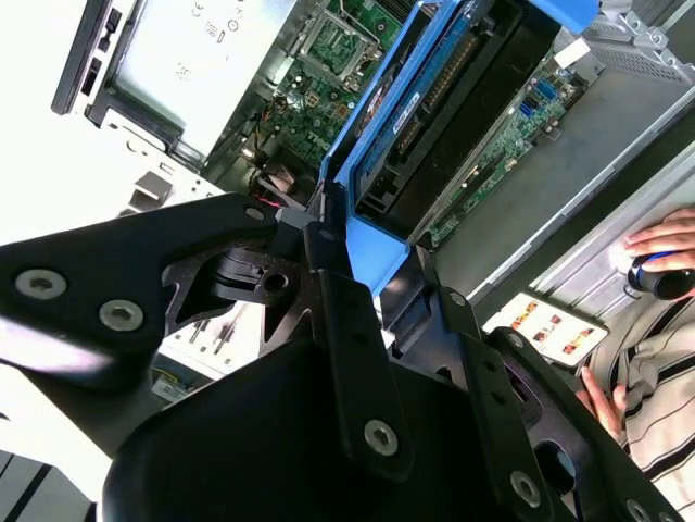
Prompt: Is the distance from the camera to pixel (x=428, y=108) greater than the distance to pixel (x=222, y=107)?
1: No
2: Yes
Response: 1

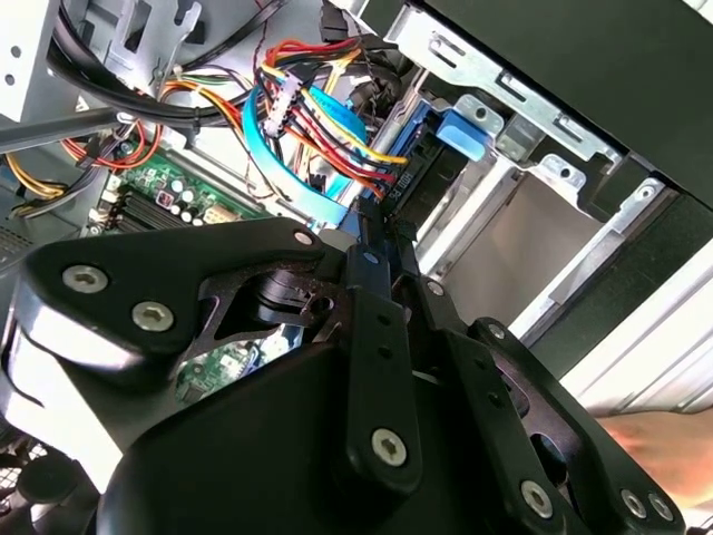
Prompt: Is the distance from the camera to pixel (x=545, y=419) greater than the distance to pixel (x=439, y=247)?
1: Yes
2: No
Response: 2

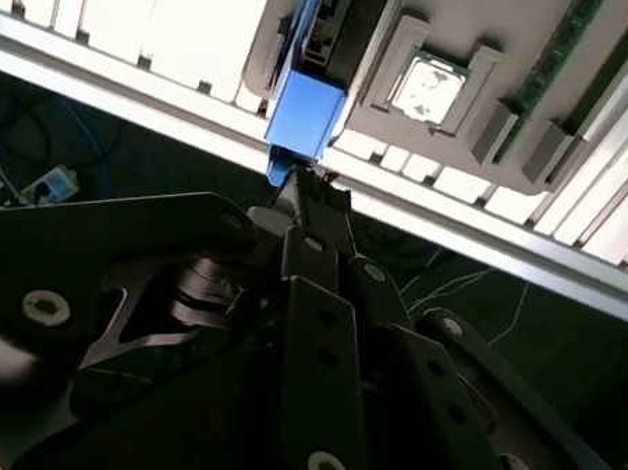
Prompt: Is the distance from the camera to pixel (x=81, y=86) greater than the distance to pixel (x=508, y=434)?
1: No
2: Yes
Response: 2

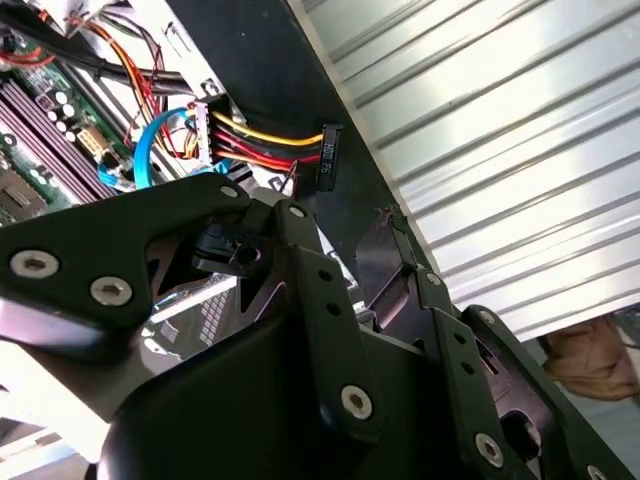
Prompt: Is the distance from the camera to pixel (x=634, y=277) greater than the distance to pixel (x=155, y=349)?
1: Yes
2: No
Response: 1

